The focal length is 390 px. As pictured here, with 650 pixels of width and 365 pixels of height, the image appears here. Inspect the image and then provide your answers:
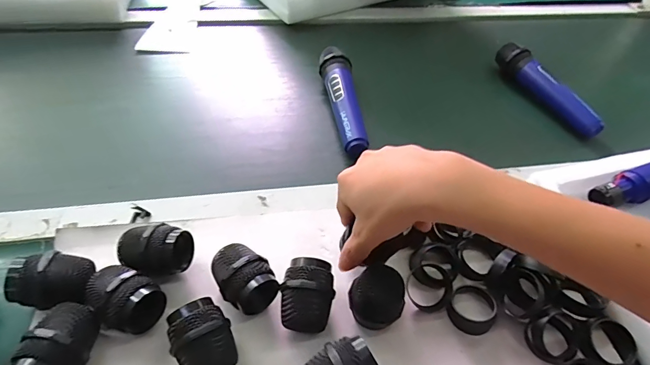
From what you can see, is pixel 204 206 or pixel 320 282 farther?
pixel 204 206

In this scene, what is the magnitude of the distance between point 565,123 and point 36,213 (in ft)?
2.277

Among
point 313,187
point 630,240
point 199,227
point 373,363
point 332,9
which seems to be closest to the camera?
point 630,240

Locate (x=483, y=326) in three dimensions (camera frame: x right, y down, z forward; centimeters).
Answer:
(14.6, 13.3, 36.4)

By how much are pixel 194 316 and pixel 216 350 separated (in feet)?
0.105

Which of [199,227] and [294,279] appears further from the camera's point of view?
[199,227]

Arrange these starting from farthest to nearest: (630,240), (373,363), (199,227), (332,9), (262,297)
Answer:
(332,9) > (199,227) > (262,297) > (373,363) > (630,240)

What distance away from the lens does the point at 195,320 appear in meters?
0.311

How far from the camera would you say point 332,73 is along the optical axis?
0.582 metres

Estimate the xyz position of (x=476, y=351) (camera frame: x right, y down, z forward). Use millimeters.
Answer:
(136, 151, 352)

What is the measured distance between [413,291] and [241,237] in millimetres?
184

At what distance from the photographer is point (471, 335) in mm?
363

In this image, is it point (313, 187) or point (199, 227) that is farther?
point (313, 187)

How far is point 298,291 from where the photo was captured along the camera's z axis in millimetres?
333

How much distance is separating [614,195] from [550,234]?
271mm

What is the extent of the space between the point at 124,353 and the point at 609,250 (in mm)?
368

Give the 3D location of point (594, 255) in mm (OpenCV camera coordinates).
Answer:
(158, 43, 231)

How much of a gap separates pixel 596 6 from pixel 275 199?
886 millimetres

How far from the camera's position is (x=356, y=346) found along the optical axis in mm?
304

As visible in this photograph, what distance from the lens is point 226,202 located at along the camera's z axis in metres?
0.444

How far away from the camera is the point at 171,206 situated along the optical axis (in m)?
0.436

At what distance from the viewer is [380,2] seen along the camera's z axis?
30.40 inches

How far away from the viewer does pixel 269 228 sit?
428mm
